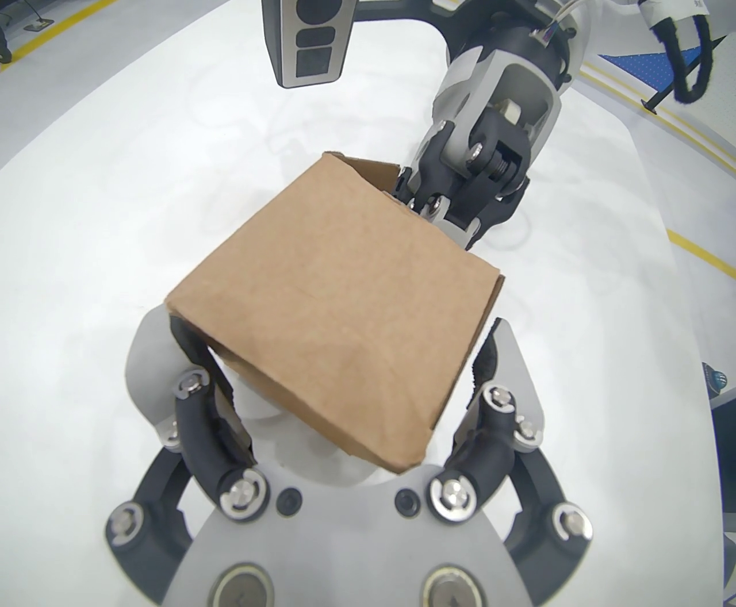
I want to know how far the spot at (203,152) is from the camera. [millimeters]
193 mm

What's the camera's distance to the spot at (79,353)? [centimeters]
12.7 cm

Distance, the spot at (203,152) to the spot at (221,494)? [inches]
8.6 in

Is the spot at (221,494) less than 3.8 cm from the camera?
No

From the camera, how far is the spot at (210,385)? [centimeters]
8.2 cm

